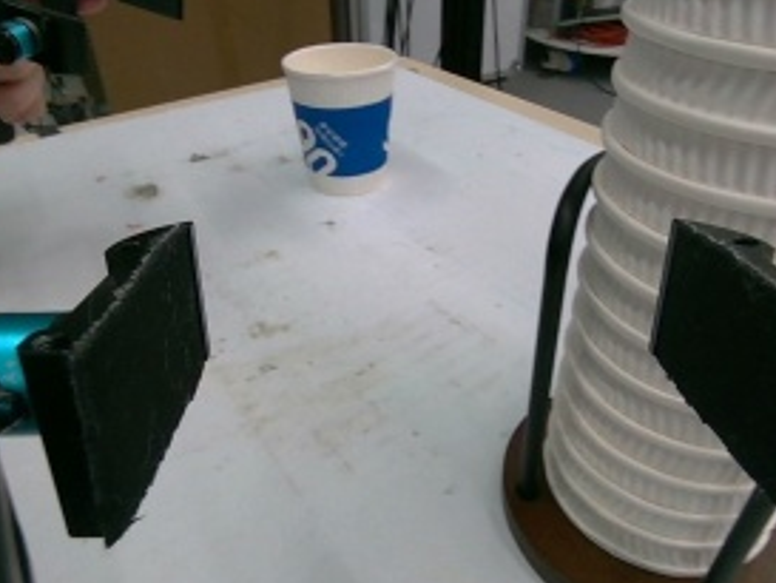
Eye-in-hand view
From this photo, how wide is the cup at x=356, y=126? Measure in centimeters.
about 6.3 cm
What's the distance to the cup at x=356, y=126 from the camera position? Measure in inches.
about 16.7 in
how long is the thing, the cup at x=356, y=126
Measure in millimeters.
about 116 mm
